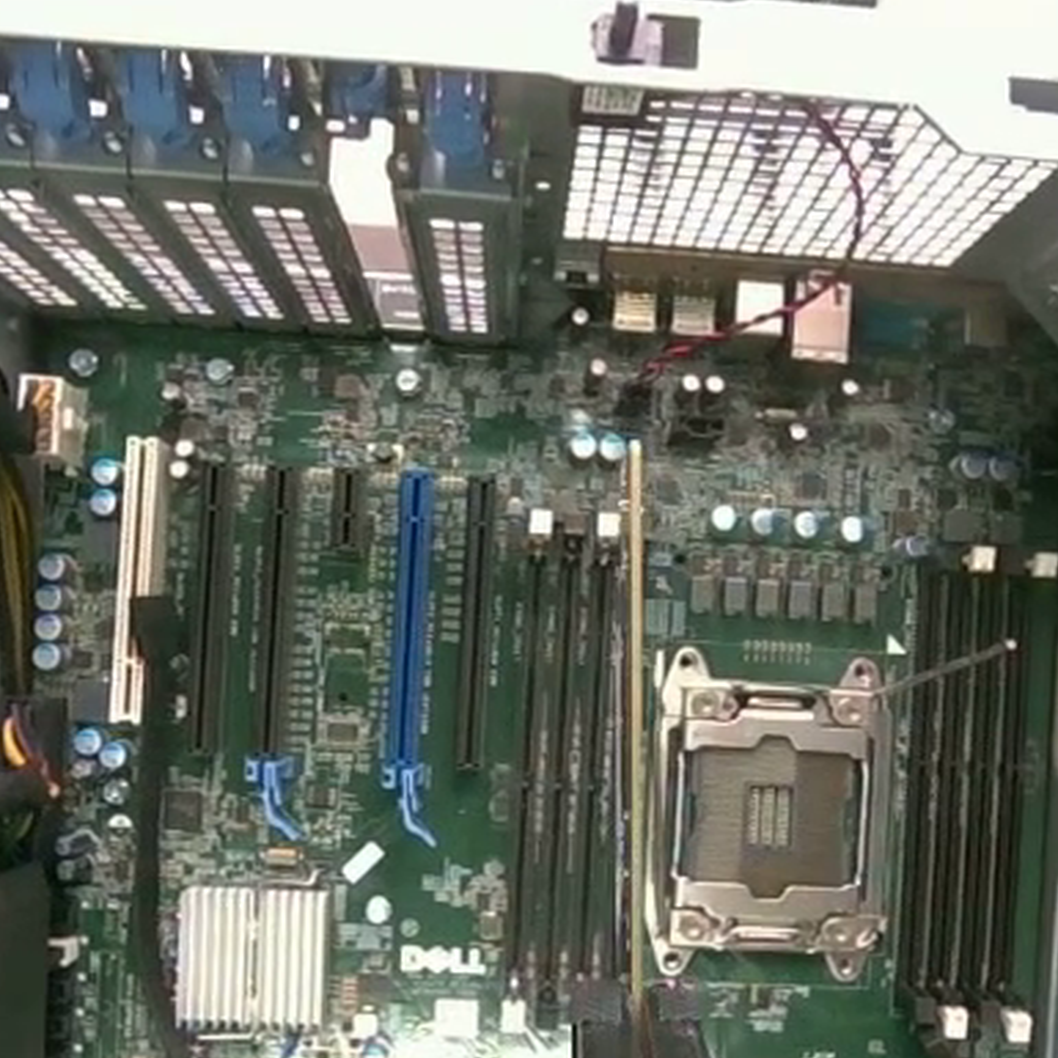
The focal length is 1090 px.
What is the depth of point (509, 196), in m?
0.234
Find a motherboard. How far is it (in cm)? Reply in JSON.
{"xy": [600, 669], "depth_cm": 34.0}
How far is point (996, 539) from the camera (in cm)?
34.6
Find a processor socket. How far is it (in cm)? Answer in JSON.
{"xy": [770, 806], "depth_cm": 34.3}
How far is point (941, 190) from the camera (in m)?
0.263
